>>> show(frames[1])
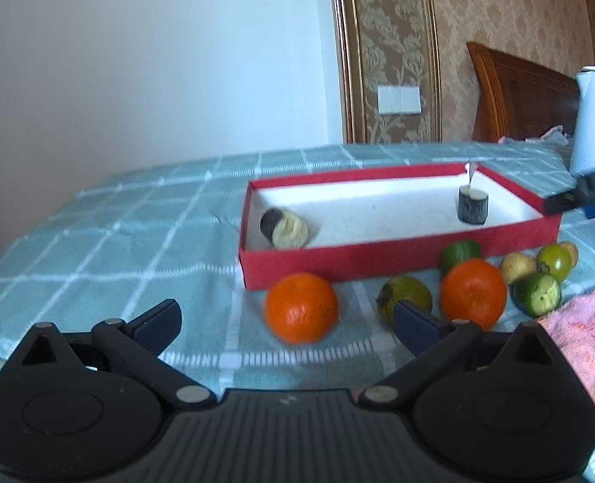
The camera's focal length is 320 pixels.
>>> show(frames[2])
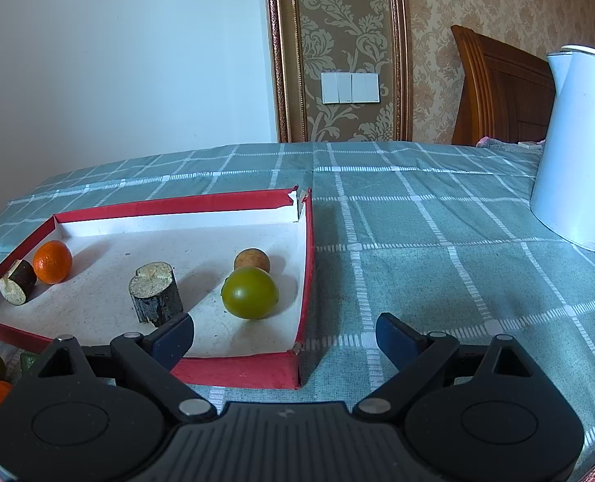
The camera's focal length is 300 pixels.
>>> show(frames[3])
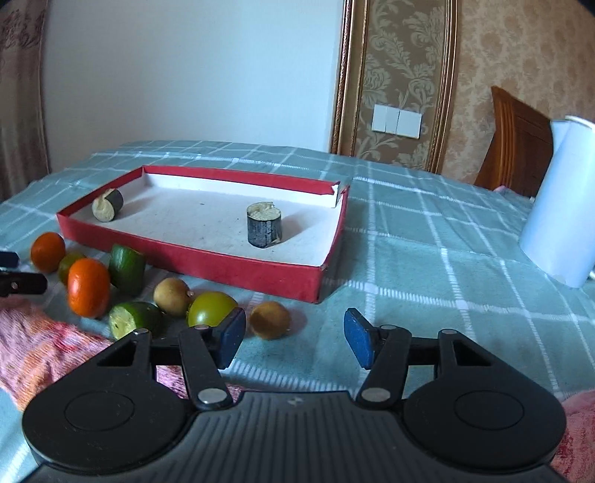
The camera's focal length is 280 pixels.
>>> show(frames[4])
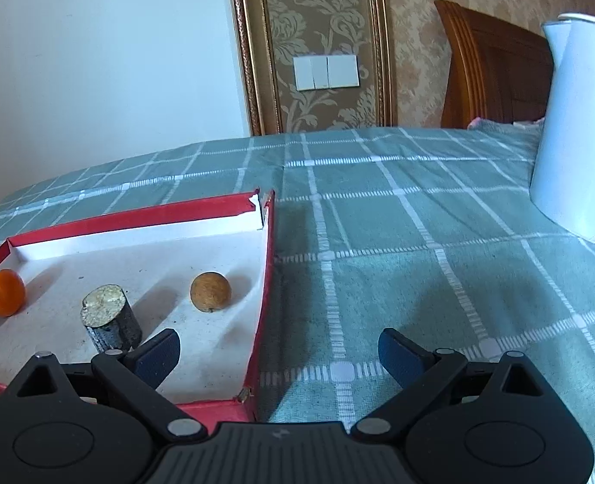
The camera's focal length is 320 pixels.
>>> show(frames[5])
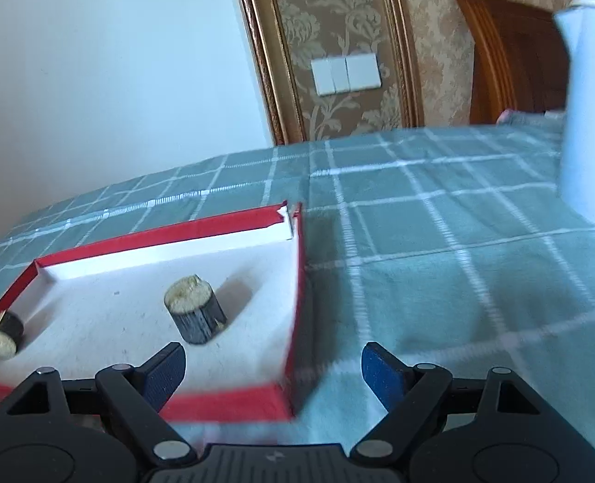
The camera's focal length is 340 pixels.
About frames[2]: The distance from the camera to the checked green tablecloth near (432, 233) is 28.0 cm.
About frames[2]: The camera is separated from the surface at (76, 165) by 75.1 cm.
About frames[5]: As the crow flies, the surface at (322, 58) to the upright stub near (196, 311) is 73.7 cm.
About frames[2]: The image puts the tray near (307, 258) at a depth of 20.3 cm.
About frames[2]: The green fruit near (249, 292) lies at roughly 18.1 cm from the camera.
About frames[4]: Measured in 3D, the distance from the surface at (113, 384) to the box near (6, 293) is 23.7 cm.
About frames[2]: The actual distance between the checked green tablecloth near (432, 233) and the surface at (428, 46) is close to 86.7 cm.
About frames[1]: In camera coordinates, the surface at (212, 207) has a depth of 40.7 cm.
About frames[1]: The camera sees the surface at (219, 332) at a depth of 20.0 cm.
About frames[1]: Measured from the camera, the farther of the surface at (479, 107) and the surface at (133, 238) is the surface at (479, 107).
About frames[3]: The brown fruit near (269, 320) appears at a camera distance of 17.1 cm.
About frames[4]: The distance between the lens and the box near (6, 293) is 18.8 cm.
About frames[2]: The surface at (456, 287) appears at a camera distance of 21.2 cm.
